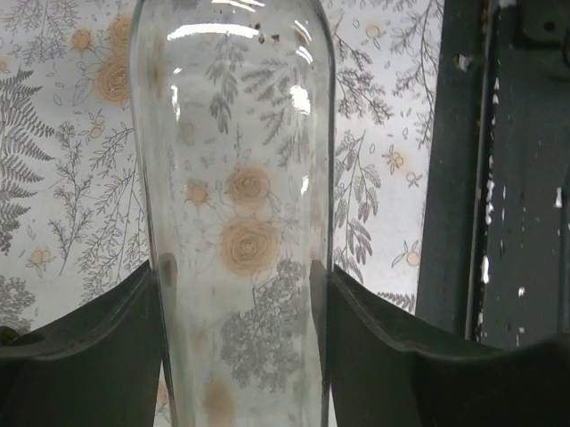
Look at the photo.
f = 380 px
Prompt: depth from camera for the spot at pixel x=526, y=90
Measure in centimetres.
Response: Roughly 25.3 centimetres from the viewpoint.

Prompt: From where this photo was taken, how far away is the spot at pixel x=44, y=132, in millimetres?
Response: I'd say 295 millimetres.

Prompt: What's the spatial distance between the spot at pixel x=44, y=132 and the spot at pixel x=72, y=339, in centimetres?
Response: Around 28.8 centimetres.

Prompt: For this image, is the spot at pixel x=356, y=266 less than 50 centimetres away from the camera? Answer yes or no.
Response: Yes.

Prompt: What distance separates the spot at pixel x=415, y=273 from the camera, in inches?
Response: 9.5 inches.

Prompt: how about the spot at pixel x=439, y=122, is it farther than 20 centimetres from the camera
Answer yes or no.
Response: Yes.

